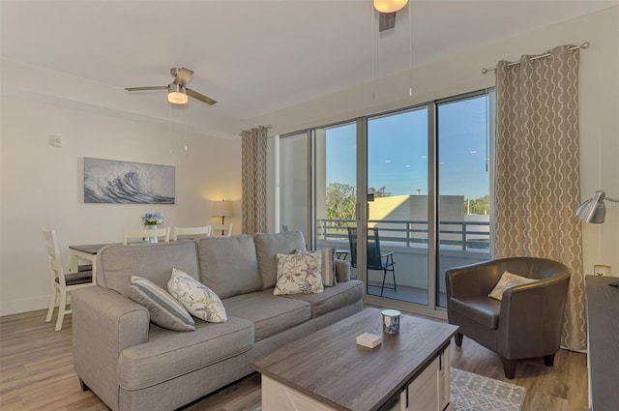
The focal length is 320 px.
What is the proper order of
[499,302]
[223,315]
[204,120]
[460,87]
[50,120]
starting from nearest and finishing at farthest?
[223,315] → [499,302] → [460,87] → [50,120] → [204,120]

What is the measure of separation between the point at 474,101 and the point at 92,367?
3976mm

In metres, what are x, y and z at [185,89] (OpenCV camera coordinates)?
(-1.36, -1.27, 3.54)

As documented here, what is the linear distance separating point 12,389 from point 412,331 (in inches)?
104

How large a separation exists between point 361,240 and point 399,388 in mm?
2861

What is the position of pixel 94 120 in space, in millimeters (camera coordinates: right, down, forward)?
(-2902, -1148, 4348)

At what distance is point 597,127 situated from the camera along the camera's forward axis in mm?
2629

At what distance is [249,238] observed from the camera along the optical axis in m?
3.08

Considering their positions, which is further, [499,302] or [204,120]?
[204,120]

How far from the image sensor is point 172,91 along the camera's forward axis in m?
3.48

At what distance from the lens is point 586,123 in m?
2.67

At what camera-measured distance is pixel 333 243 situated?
4.66 metres

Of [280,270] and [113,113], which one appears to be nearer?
[280,270]

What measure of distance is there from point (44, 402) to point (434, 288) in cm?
343

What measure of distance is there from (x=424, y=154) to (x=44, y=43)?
4.03 meters

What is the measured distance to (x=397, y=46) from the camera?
128 inches

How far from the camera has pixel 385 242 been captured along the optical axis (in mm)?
4078

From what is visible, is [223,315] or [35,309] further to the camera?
[35,309]

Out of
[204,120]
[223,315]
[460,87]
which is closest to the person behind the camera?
[223,315]

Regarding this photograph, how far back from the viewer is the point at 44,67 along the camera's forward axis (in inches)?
141

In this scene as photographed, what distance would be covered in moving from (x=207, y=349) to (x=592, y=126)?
11.0 ft

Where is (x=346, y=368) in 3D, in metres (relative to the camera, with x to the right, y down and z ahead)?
(0.17, 0.76, 1.50)

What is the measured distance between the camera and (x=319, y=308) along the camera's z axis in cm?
270
